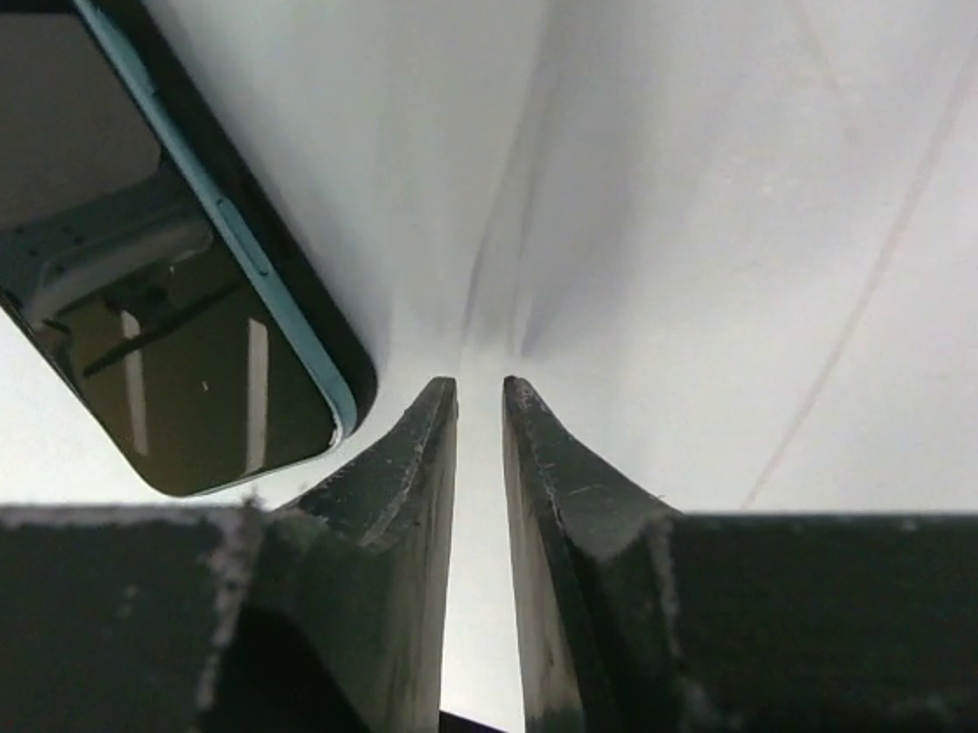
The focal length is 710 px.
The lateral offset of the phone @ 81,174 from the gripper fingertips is 8.6 cm to the left.
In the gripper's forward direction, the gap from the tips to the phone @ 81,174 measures 3.8 cm.
